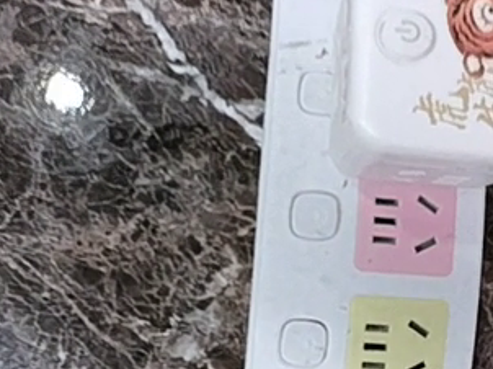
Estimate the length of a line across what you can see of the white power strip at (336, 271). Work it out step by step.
Physical size ≈ 7.6 cm
Opposite edges: (256, 265), (479, 282)
Size in the image = √((479 - 256)² + (282 - 265)²) = 224 px
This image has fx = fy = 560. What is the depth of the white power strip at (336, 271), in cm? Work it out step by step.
Depth = focal length × physical size / size in the image = 560 × 7.6 / 224 = 19.0 cm
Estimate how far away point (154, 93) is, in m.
0.21
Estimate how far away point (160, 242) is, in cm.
21.4
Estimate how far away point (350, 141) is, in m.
0.14
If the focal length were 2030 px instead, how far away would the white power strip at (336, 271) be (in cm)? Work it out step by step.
Depth = focal length × physical size / size in the image = 2030 × 7.6 / 224 = 68.9 cm
